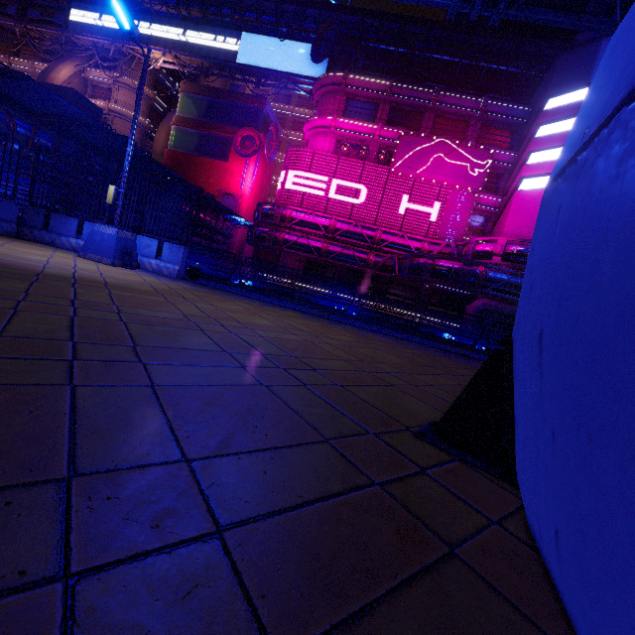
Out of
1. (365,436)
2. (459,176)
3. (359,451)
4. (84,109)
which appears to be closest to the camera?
(359,451)

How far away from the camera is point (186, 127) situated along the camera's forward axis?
4650 cm

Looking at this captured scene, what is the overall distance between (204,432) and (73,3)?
7140 centimetres

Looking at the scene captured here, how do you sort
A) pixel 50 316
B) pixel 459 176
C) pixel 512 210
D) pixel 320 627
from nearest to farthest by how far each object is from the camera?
pixel 320 627, pixel 50 316, pixel 512 210, pixel 459 176

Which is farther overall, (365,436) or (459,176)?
(459,176)

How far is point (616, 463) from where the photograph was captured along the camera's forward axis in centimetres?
82

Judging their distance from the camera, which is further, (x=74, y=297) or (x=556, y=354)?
(x=74, y=297)

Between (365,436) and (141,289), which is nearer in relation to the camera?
(365,436)

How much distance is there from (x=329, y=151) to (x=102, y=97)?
42.6m

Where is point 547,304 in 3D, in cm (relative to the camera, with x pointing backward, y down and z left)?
(-128, -5, -93)

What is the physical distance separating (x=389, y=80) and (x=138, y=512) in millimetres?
43143

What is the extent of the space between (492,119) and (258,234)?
28.2m

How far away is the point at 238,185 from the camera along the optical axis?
4584cm

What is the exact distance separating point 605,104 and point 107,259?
10.0 metres

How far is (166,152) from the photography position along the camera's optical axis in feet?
154

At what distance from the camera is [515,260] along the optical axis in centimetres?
2541

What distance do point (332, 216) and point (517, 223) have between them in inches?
710

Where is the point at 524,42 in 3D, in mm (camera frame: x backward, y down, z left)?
(-36688, -31815, -23904)

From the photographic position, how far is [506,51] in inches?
1507

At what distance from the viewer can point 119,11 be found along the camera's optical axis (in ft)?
24.6

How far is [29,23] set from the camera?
47.2m

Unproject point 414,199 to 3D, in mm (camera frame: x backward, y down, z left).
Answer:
(-34219, -12672, -10426)

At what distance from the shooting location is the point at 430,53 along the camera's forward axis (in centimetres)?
3978
